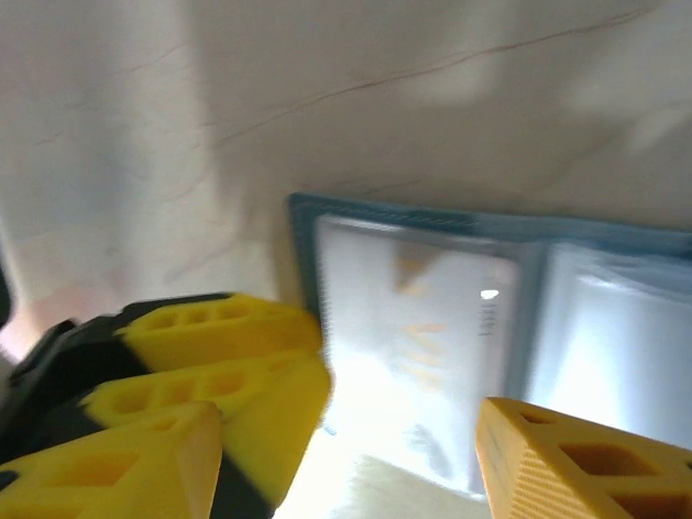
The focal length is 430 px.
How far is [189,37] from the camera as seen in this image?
0.456 ft

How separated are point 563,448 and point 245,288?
0.131 metres

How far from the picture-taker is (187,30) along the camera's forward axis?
138 millimetres

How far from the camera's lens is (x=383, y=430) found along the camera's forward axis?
150 mm

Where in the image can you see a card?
(429, 326)

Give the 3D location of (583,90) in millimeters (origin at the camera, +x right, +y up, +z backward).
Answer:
(50, 35, -90)

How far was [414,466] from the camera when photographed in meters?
0.150

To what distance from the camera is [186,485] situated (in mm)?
75

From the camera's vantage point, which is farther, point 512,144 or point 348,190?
point 348,190

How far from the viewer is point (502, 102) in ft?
0.325

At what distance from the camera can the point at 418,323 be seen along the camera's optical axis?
0.399 ft

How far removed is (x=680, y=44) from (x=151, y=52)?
15.2 centimetres

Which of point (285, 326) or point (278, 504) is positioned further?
point (285, 326)

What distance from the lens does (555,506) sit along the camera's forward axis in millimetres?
62

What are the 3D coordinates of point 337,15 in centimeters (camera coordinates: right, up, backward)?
(-0.2, 6.3, -11.1)

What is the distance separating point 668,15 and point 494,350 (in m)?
0.078

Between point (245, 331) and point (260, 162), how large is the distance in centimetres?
5.7

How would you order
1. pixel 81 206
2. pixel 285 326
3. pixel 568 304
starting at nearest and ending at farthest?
pixel 568 304
pixel 285 326
pixel 81 206
